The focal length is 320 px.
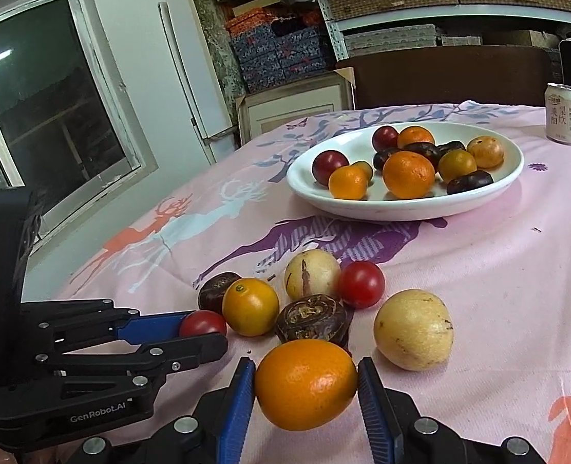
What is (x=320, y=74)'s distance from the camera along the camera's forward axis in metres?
1.305

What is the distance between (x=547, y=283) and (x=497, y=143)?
0.606 feet

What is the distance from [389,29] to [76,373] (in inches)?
56.35

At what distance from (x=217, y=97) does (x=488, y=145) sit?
5.054 ft

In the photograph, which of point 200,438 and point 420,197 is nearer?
point 200,438

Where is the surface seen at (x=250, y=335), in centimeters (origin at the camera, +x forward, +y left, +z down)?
(18.9, 2.2, 6.4)

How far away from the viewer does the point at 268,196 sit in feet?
1.340

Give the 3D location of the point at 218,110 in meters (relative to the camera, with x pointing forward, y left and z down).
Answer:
(1.580, 0.358, -0.657)

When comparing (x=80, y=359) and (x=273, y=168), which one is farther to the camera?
(x=273, y=168)

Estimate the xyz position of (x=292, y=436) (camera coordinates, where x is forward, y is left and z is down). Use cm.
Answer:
(12.8, -0.2, 9.6)

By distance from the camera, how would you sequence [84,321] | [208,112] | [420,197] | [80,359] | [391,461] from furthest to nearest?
[208,112] > [420,197] > [84,321] > [80,359] > [391,461]

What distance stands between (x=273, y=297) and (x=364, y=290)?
5.5 cm

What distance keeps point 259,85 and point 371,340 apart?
67.18 inches

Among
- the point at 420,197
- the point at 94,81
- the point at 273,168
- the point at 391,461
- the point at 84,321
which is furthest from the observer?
the point at 94,81

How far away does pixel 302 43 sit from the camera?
1.356 m

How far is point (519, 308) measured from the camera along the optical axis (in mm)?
146

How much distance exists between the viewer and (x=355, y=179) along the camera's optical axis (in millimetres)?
282

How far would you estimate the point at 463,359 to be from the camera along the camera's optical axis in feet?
0.440

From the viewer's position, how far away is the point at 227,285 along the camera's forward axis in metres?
0.225

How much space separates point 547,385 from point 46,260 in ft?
4.482

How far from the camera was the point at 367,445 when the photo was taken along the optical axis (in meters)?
0.112

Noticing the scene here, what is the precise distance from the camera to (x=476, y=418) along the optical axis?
10.4 centimetres

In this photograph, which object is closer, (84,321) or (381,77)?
(84,321)
